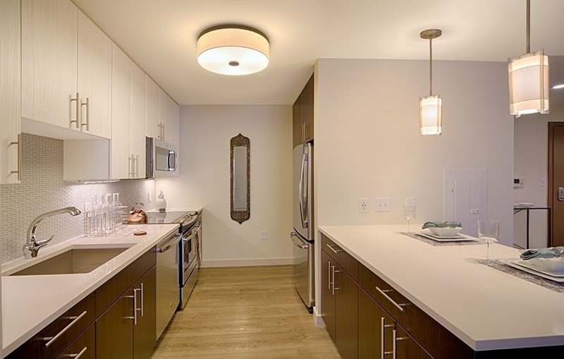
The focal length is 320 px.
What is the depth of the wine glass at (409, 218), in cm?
241.8
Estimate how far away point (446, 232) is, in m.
2.055
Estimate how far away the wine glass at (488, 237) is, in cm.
158.2
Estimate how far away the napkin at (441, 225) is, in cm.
215.8
